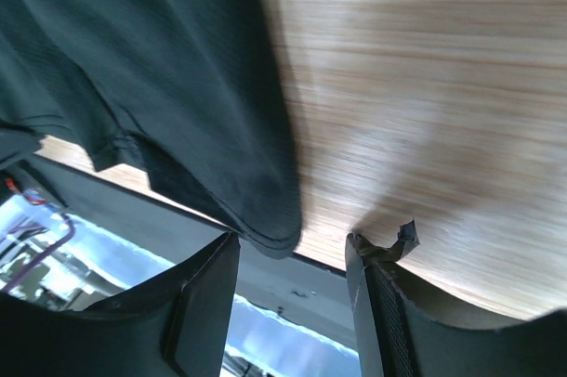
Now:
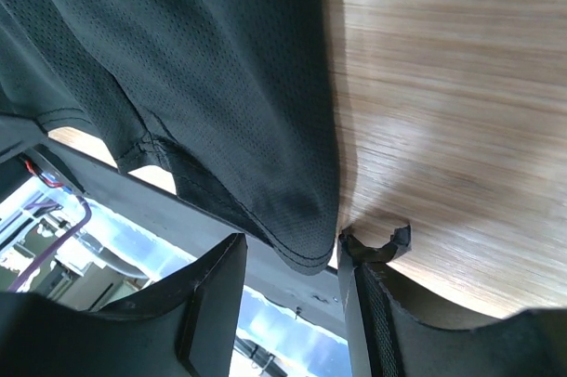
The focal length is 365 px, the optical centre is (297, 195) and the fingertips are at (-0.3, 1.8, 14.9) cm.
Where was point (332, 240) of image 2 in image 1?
[298, 220]
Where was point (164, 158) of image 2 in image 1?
[137, 153]
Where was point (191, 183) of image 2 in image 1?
[163, 176]
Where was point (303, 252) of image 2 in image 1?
[270, 233]
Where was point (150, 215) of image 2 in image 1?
[131, 225]
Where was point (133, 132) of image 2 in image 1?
[106, 128]
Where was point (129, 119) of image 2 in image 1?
[101, 114]
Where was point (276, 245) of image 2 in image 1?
[245, 231]
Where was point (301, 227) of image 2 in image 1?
[266, 208]
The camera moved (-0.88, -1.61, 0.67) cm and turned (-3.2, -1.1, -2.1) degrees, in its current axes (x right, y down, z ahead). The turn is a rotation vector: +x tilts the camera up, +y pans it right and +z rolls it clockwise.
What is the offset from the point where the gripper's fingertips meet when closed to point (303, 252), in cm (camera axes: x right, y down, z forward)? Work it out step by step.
In image 1: (270, 233)
Lens distortion: small
Corrected for the turn = (270, 233) rotated by (3.2, 1.1, 2.1) degrees = (276, 212)
Disparity in y = 212 - 252 = -40 px
Pixels from centre = 212 - 195 = 17 px
Depth = (focal length * move down - pixels from centre * move ahead) / disparity = (365 * (-1.61) - 17 * 0.67) / (-40) = (-587.65 - 11.39) / (-40) = -599.04 / (-40) = 15.0 cm
Right of the camera = (x - centre x) * depth / focal length = (303 - 297) * 15.0 / 365 = 0.2 cm
Down from the camera = (y - centre y) * depth / focal length = (252 - 195) * 15.0 / 365 = 2.3 cm
Offset = (right, down, depth) - fingertips = (0.2, 2.3, 15.0) - (-0.3, 1.8, 14.9) = (0.5, 0.5, 0.1) cm
Would the fingertips close on that exact spot? yes
